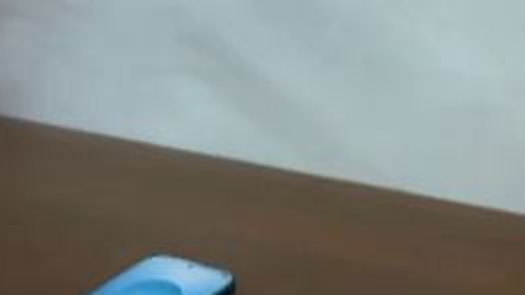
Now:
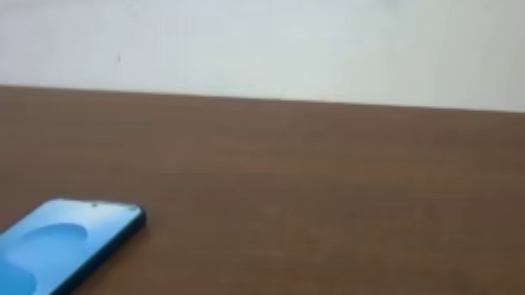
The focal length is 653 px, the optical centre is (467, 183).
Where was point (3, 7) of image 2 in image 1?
[136, 70]
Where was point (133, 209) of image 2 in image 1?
[225, 276]
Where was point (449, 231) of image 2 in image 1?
out of view
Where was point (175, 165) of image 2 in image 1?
[266, 237]
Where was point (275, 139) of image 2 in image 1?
[359, 224]
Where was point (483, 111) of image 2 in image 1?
out of view
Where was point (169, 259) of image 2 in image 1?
out of view
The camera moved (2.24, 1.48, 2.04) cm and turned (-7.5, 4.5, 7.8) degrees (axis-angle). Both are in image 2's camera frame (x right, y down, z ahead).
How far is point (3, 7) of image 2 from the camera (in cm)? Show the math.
In image 1: (136, 70)
Lens distortion: too large to triangulate
Depth by eye ≈ 60.6 cm
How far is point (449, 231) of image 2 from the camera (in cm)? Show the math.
In image 1: out of view, so can't triangulate
Depth by eye ≈ 44.6 cm
